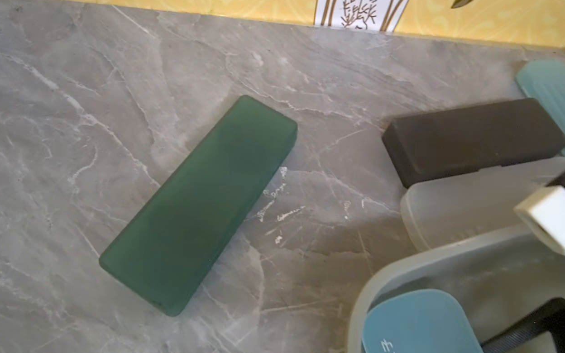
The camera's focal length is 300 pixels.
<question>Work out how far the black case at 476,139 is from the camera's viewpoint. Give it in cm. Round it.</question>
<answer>32 cm</answer>
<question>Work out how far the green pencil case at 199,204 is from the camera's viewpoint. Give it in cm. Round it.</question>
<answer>25 cm</answer>
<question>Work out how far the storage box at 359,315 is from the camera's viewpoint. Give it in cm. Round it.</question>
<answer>18 cm</answer>
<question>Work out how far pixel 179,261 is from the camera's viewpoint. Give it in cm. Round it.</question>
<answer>23 cm</answer>
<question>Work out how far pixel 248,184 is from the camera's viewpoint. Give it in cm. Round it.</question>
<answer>27 cm</answer>
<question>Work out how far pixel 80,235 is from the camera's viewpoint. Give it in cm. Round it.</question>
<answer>25 cm</answer>
